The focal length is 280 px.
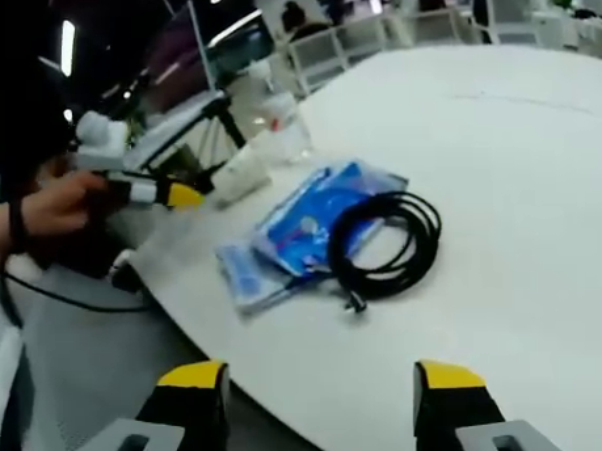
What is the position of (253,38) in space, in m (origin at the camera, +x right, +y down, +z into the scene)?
(-0.730, -2.822, 3.456)

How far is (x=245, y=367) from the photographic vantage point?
0.704ft

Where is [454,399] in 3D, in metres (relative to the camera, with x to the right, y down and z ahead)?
(0.046, 0.052, 0.062)

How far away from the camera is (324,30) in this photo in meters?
2.05

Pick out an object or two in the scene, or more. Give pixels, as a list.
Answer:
- coiled black cable [384,244]

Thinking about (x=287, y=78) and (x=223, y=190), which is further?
(x=287, y=78)

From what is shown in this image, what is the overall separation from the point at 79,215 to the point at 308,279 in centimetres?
29.6

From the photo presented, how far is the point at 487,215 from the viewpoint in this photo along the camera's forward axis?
223 millimetres

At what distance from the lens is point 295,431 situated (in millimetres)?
159

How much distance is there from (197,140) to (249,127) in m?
1.80

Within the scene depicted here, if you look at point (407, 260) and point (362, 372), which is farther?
point (407, 260)

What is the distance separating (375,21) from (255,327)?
11.104 ft

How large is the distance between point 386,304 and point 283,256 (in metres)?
0.10

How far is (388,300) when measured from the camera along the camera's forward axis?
20.9cm

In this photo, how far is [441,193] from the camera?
0.889ft

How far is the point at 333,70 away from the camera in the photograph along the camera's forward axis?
2265 mm

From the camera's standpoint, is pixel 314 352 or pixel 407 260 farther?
pixel 407 260

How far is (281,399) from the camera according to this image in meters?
0.18
